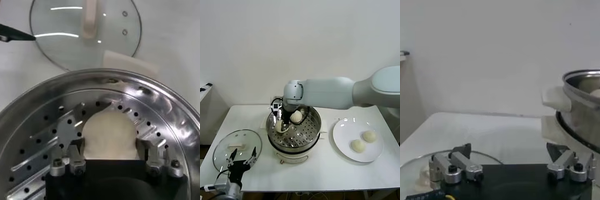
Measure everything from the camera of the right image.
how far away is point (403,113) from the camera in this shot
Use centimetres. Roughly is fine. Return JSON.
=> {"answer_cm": 75}
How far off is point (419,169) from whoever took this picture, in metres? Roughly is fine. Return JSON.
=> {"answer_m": 0.42}
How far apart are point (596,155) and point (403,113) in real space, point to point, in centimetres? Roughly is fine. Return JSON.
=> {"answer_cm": 71}
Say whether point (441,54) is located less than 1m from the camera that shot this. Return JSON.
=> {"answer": true}
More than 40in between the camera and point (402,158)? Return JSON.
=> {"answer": false}
